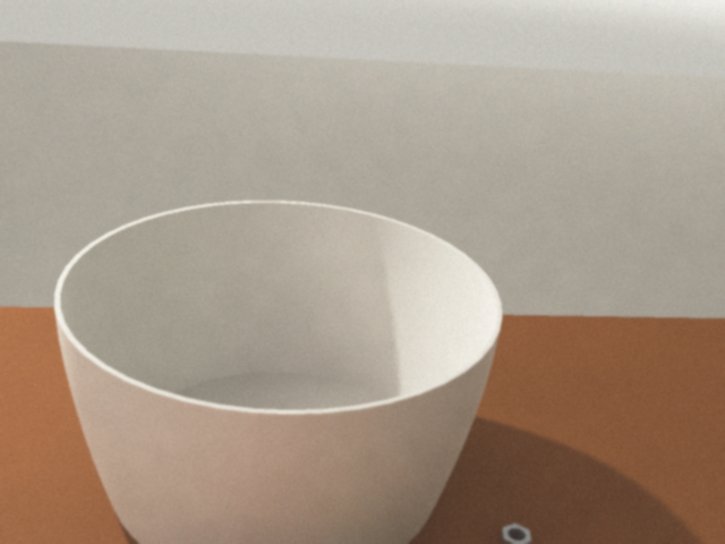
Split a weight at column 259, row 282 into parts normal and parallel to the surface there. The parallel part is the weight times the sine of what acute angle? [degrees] 80
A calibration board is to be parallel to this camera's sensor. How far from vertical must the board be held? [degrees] 27
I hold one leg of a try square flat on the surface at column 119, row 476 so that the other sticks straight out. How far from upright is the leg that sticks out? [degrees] 79
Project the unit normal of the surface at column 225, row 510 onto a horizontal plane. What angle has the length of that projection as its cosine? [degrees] 10
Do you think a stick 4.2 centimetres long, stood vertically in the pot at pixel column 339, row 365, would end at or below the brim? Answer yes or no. Yes.
